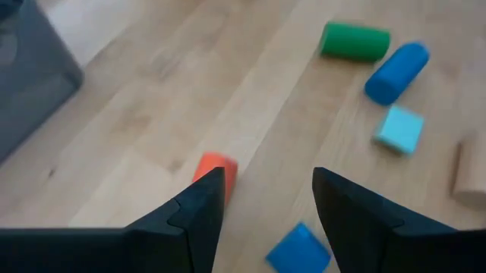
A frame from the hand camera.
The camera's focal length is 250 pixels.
grip width for the dark blue block at (393, 76): 0.029m
length estimate for the dark blue block at (393, 76): 0.072m
